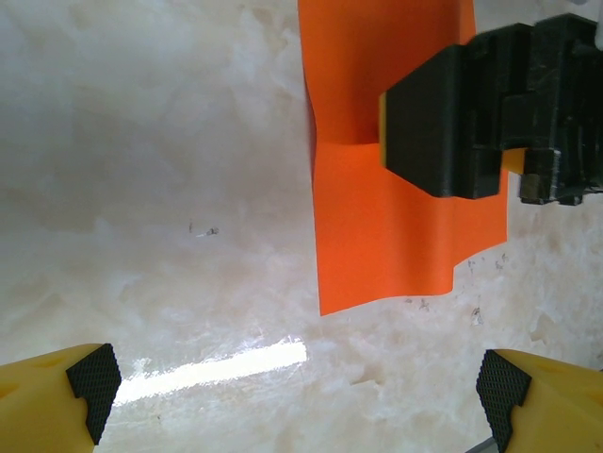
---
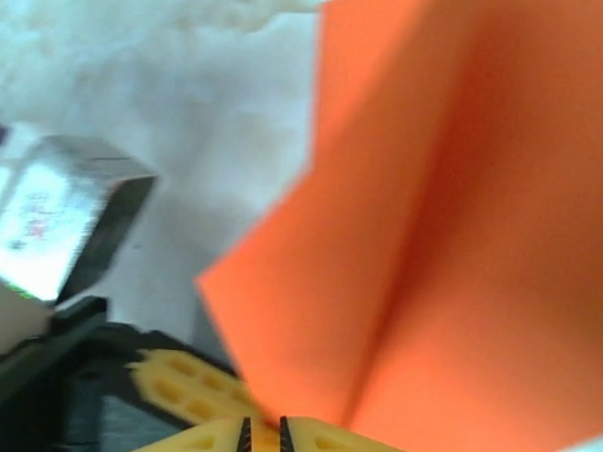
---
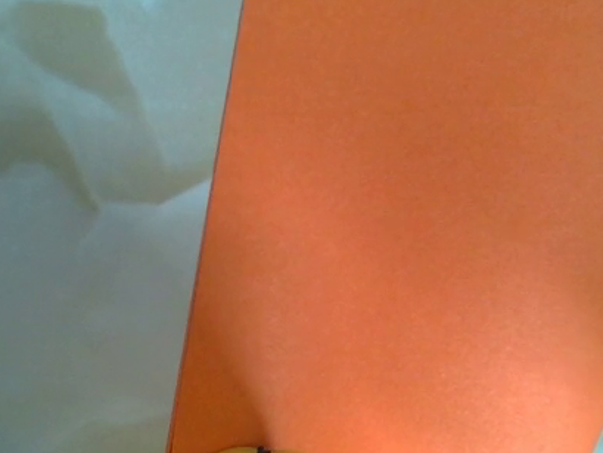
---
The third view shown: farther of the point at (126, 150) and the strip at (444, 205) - The strip at (444, 205)
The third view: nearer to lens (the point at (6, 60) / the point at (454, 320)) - The point at (6, 60)
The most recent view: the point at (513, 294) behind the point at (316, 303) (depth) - 2.1 cm
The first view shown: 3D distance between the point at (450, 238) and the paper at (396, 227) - 3.7 cm
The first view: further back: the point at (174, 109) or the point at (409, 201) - The point at (409, 201)
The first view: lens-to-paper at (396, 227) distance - 22.3 cm
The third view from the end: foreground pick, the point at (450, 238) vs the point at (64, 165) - The point at (64, 165)
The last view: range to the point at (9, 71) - 5.3 cm
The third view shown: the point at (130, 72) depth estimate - 6.1 cm
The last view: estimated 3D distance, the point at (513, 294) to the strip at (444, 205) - 2.6 cm
